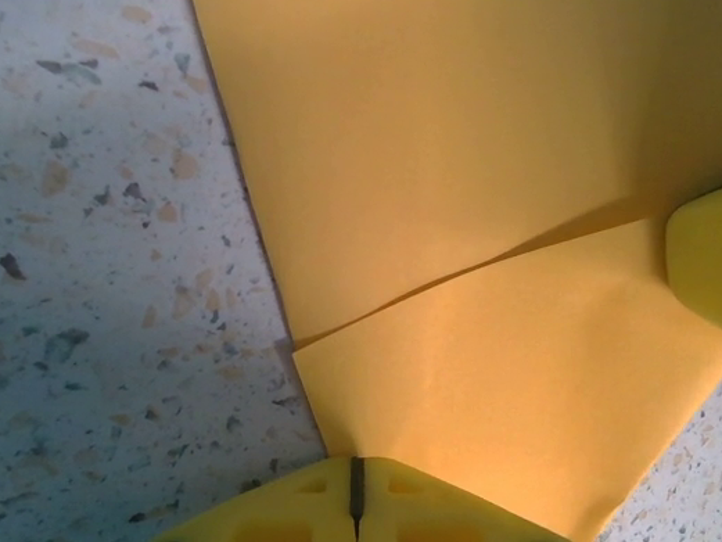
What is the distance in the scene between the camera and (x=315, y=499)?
7.3 cm

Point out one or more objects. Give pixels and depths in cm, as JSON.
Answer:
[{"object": "folded sheet", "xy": [462, 165], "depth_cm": 9.2}]

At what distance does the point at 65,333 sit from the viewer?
71mm

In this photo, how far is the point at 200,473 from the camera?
0.082 metres

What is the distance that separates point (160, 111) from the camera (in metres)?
0.073

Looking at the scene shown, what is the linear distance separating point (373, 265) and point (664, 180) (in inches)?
2.71

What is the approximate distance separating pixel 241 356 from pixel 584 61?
8.0 cm

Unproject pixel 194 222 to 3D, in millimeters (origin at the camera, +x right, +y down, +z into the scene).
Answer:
(-24, -7, 76)

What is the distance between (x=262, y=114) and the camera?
0.078m

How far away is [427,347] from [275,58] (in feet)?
0.171

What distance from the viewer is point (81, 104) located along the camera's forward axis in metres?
0.068

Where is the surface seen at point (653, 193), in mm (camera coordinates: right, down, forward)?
(61, -16, 113)

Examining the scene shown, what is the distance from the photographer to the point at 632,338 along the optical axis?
0.376 ft

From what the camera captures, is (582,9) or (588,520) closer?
(582,9)

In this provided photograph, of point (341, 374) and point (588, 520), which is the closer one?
point (341, 374)

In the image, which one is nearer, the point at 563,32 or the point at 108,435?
the point at 108,435

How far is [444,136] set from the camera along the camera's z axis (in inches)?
3.54
